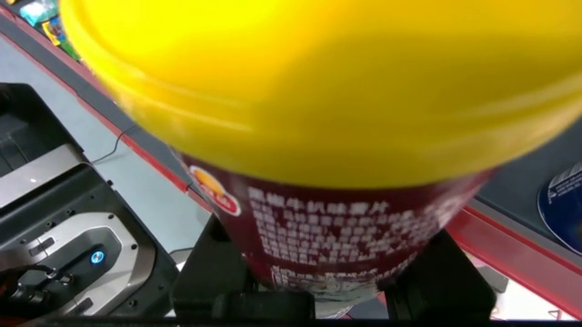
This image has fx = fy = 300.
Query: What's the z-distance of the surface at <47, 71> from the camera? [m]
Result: approx. 1.547 m
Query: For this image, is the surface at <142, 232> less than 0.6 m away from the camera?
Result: yes
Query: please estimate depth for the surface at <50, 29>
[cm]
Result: approx. 97.4 cm
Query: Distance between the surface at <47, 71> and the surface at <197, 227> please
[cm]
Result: approx. 119.7 cm
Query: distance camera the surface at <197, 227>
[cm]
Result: approx. 122.9 cm
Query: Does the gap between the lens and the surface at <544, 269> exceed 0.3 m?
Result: no
